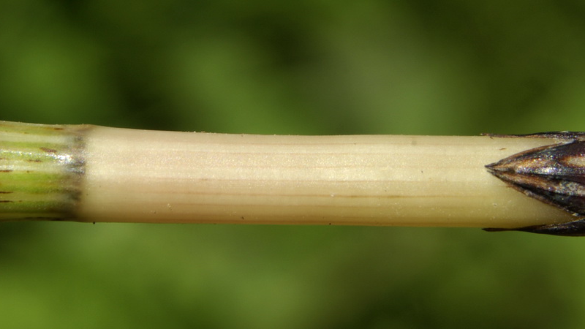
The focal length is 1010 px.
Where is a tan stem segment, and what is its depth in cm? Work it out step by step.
Position in the image: (303, 180)
Opposite edges: (87, 176), (570, 217)
Span in the image = √((570 - 87)² + (217 - 176)²) = 485 px
True span ≈ 1.4 cm
Depth = focal length × true span / span in the image = 1010 × 1.4 / 485 = 2.9 cm
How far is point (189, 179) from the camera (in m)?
0.028
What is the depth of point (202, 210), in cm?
2.9
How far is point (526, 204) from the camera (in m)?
0.028
